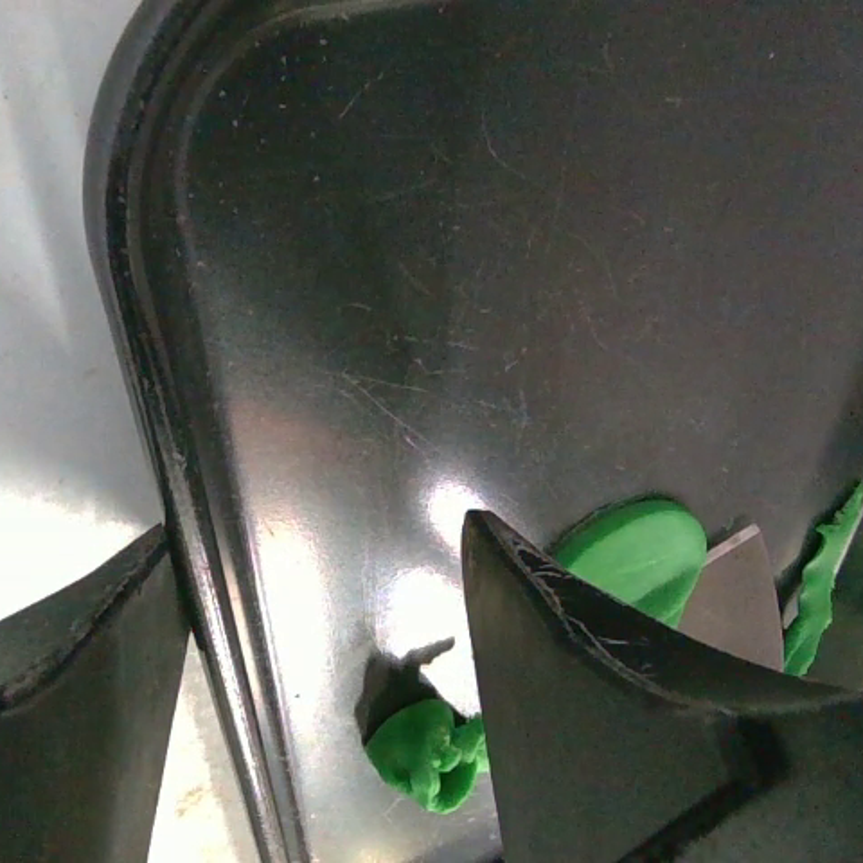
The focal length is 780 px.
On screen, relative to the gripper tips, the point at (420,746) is lower.
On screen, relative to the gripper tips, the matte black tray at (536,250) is higher.
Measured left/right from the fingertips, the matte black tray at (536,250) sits 4 centimetres to the right.
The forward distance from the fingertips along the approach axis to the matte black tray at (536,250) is 4 centimetres.
